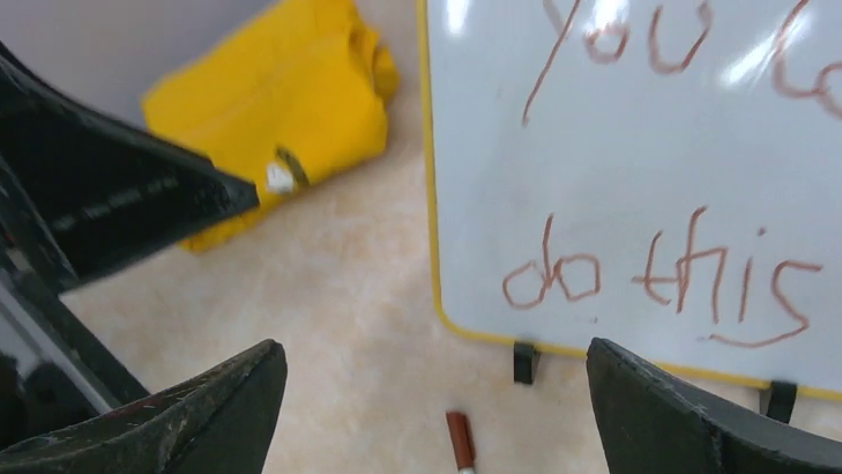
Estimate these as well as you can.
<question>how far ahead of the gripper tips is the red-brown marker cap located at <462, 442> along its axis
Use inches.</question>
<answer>Roughly 2in.</answer>
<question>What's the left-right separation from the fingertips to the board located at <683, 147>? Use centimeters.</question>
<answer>From here, 12cm to the right.</answer>
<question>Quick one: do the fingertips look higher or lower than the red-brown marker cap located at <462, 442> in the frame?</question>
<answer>The fingertips are higher in the frame.</answer>
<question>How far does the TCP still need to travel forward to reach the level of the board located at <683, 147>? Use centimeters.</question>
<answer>Approx. 14cm.</answer>
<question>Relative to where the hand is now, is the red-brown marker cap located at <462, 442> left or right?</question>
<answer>right</answer>
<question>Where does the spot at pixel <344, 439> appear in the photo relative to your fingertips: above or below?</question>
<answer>The spot at pixel <344, 439> appears below the fingertips in the photo.</answer>
